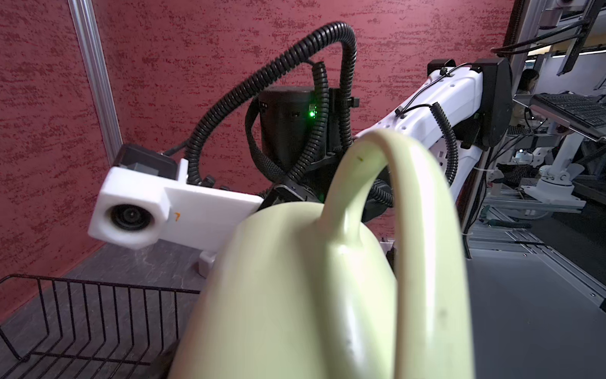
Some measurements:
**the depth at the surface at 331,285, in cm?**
Approximately 7.0 cm.

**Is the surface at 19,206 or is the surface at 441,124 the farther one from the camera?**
The surface at 19,206.

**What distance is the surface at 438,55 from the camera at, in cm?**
Approximately 63.3 cm.

